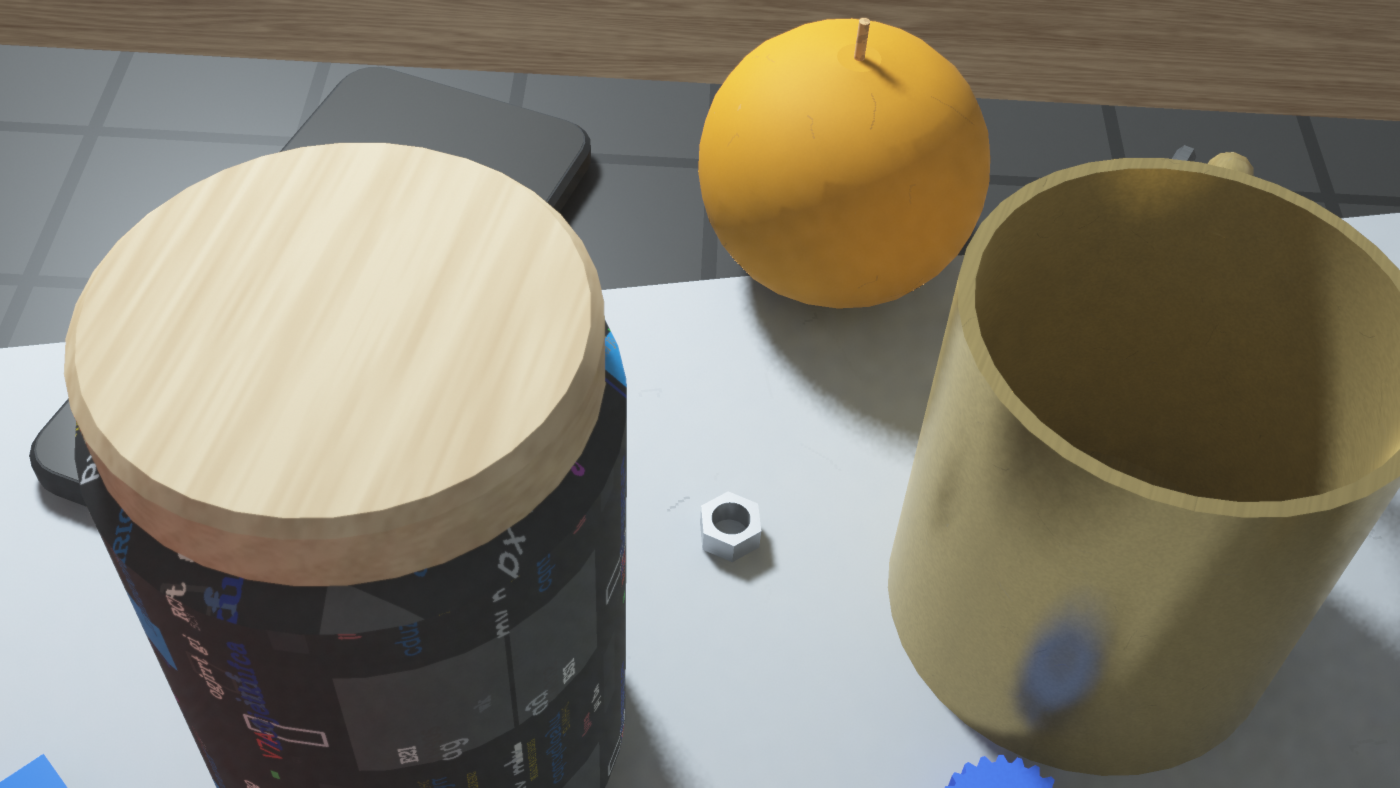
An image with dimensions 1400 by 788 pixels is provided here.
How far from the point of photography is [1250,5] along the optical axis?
191.9cm

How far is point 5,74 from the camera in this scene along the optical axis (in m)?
0.44

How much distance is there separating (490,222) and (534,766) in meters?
0.09

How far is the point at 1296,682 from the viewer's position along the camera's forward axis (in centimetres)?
32.9

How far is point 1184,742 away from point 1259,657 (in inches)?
1.19

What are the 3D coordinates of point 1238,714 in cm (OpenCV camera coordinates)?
(10.8, 6.4, 30.9)

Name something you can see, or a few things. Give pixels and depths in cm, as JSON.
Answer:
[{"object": "mug", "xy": [1166, 387], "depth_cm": 33.8}, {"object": "jar", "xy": [364, 471], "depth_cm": 20.2}]

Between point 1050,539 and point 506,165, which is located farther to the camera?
point 506,165

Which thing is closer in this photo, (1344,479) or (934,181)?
(1344,479)

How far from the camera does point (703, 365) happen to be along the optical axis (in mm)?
379

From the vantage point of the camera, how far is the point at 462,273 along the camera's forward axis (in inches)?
8.86

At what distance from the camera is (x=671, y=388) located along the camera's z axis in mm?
374

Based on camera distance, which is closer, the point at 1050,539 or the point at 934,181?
the point at 1050,539

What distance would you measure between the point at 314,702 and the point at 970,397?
12.0 centimetres

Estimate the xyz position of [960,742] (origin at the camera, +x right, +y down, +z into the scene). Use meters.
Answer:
(0.054, 0.072, 0.317)

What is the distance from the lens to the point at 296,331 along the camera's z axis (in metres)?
0.22

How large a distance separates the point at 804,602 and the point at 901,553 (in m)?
0.03

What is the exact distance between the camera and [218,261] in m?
0.23
